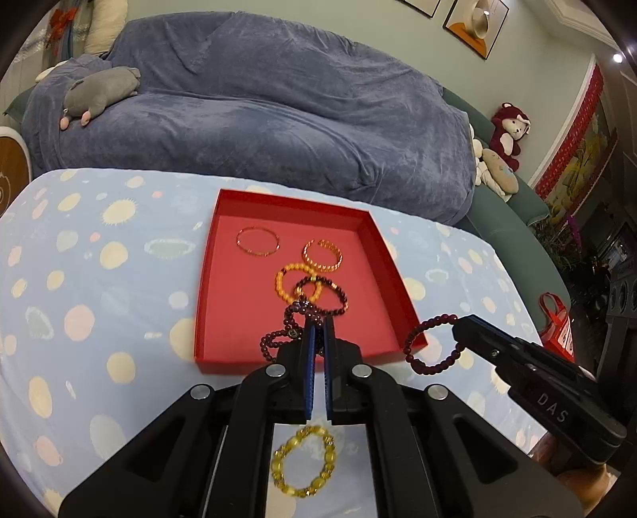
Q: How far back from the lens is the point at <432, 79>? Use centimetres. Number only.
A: 123.5
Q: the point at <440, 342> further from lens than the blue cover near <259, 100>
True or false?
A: False
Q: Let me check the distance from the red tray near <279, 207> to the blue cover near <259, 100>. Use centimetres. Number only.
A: 90.2
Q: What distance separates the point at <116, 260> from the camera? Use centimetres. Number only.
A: 23.8
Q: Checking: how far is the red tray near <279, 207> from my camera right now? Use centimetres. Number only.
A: 36.2
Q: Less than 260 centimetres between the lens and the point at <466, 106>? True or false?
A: True
